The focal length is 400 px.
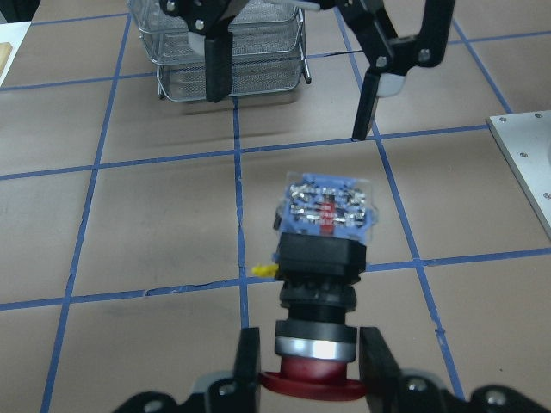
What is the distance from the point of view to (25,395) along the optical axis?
471 mm

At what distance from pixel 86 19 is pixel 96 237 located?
0.62 metres

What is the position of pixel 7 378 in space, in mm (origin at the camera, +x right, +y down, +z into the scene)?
(-329, 207, 482)

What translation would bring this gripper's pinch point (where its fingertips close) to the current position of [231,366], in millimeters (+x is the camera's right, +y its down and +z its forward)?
(-68, 133, 317)

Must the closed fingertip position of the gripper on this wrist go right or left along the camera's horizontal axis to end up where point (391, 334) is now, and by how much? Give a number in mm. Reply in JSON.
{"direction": "right", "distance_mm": 126}

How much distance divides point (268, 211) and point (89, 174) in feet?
1.01

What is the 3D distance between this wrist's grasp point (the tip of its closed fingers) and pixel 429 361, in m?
0.37

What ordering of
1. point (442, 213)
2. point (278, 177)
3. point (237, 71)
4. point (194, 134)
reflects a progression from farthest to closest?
point (237, 71) > point (194, 134) > point (278, 177) > point (442, 213)

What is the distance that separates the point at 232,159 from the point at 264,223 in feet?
0.45

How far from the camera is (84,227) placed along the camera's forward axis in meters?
0.60

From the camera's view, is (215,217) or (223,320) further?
(215,217)

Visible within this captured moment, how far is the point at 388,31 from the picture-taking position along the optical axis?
0.20m

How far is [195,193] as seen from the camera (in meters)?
0.63

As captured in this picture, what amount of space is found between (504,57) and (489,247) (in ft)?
1.46

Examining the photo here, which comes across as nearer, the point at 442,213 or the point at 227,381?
the point at 227,381

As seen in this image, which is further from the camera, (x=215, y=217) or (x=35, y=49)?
(x=35, y=49)

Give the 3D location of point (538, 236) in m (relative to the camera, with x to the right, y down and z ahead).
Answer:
(0.363, 0.039, 0.555)

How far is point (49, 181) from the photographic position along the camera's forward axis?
656 mm

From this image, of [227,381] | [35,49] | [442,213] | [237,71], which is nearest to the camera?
[227,381]

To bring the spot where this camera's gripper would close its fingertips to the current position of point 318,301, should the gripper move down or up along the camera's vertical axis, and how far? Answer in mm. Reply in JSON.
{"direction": "up", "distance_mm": 25}

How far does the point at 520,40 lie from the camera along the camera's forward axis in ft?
2.65

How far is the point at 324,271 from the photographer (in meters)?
0.14

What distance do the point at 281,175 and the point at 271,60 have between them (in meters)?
0.27

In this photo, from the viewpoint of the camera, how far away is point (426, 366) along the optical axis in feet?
1.53

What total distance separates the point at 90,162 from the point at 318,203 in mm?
627

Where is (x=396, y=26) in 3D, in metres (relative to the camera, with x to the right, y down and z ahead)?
(0.253, -0.388, 0.851)

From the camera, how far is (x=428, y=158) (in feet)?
2.11
